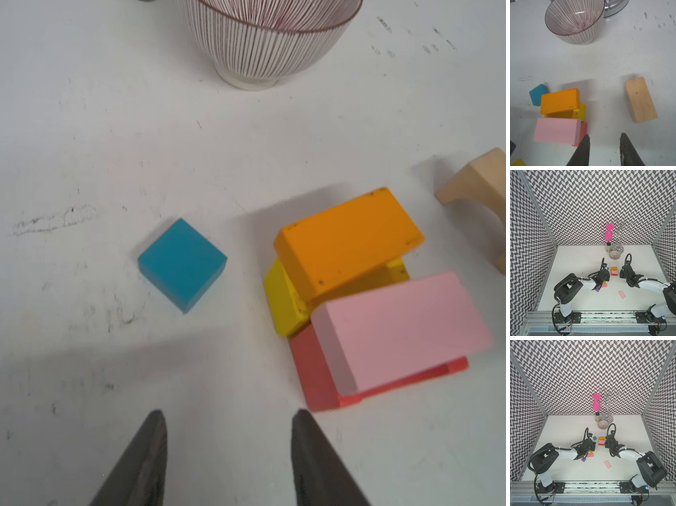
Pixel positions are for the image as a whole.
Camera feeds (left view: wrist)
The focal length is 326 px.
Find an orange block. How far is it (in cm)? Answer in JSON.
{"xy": [345, 243], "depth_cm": 13.5}
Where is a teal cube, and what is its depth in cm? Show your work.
Position in the image: (182, 262)
Edges: (156, 238), (208, 288)
Size in the image = sqrt((208 - 156)^2 + (288 - 238)^2) = 72 px
Physical size: about 3.2 cm
Distance = focal length * physical size / size in the image = 326 * 3.2 / 72 = 14.5 cm
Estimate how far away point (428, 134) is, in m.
0.240
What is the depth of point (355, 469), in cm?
13.6
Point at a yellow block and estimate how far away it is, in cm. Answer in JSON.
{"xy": [281, 298], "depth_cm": 14.6}
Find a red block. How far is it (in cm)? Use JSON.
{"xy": [312, 371], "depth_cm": 13.6}
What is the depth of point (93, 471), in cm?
12.3
